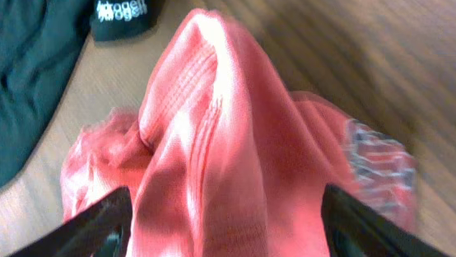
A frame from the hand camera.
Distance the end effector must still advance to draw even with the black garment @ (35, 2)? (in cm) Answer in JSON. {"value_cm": 23.4}
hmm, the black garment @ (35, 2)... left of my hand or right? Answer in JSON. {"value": "left"}
